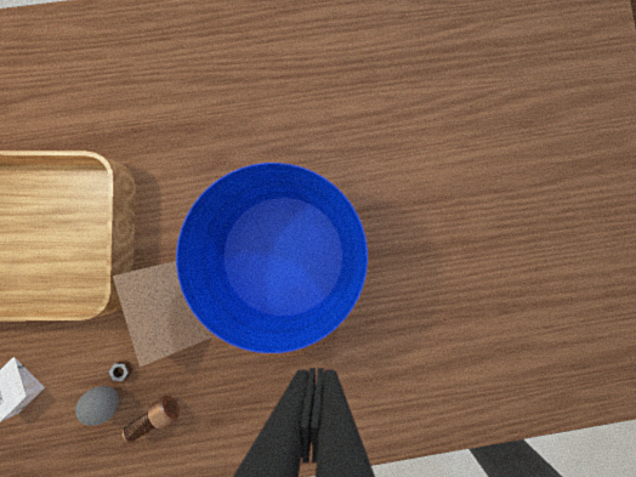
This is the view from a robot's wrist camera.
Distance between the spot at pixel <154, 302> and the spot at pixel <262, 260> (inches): 5.0
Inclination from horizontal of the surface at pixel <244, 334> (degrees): 74
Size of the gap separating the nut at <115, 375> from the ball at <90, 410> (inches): 0.3
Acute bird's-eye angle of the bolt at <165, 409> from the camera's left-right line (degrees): 32
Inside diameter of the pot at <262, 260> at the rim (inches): 7.3
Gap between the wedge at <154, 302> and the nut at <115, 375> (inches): 1.5
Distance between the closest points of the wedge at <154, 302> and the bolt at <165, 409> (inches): 1.8
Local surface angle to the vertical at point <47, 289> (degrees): 90
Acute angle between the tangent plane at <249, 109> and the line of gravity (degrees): 90
